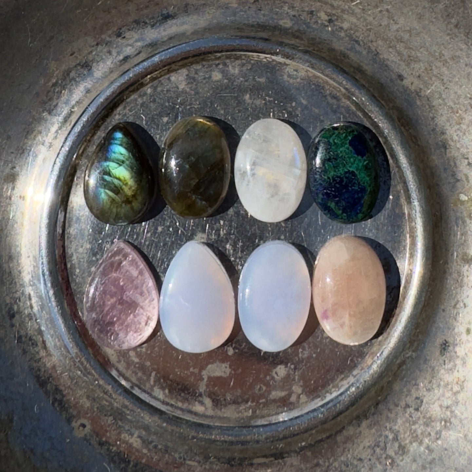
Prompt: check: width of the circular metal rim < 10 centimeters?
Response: Yes.

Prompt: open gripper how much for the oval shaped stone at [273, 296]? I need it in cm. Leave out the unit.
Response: 1.2

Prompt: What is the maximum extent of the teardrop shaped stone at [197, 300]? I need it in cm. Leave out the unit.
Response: 1.8

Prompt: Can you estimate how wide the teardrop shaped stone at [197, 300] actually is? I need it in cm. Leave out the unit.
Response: 1.2

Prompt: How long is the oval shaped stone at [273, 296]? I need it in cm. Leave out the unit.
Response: 1.8

